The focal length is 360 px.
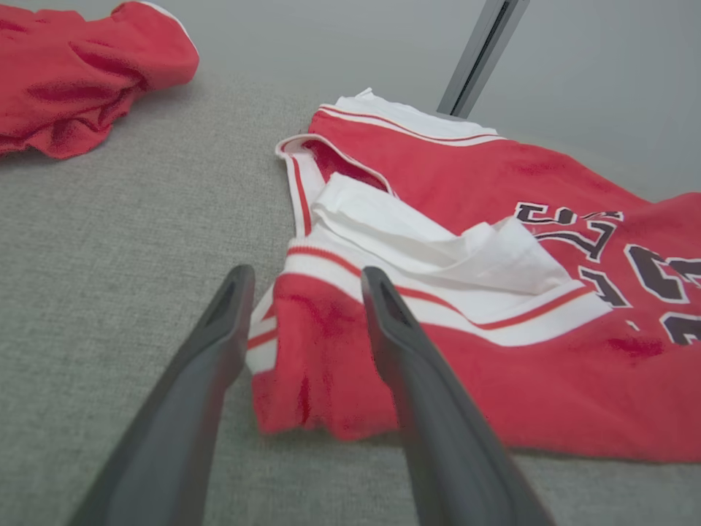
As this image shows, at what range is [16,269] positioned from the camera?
12.9 cm

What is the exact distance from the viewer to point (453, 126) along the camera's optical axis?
0.31 meters

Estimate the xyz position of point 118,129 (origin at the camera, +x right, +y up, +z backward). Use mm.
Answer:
(-141, 81, -203)

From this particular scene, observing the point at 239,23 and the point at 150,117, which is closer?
the point at 150,117

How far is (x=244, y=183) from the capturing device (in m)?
0.20

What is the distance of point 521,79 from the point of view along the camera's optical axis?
2.132 feet

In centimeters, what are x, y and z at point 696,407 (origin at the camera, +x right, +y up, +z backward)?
(14.1, -5.9, -15.1)

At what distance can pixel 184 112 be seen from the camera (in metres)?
0.24

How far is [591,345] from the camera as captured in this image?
0.534 feet

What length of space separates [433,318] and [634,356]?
0.10 metres

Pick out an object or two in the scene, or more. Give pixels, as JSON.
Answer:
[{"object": "jersey", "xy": [320, 366]}]

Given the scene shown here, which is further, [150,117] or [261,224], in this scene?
[150,117]

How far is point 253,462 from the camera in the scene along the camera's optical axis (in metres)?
0.11

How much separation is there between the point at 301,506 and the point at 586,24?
781mm

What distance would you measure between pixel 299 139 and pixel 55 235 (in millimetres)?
140

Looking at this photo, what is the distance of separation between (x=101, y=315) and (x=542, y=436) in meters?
0.17

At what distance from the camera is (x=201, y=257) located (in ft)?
0.51
